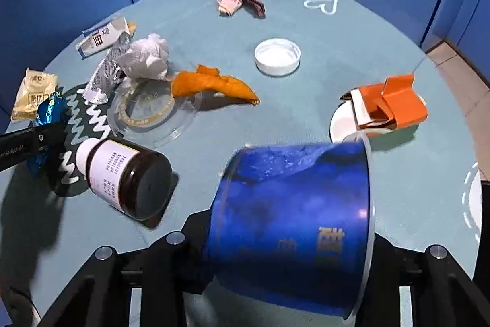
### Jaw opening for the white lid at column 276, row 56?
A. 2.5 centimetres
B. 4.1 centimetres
B

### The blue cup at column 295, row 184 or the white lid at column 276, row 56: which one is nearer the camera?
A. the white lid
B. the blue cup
B

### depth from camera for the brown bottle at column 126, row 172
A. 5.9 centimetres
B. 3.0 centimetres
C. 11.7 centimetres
C

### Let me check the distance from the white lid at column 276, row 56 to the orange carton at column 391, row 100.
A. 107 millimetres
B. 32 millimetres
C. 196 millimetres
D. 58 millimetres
A

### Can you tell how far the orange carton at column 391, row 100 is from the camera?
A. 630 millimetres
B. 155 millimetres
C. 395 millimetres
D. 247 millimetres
B

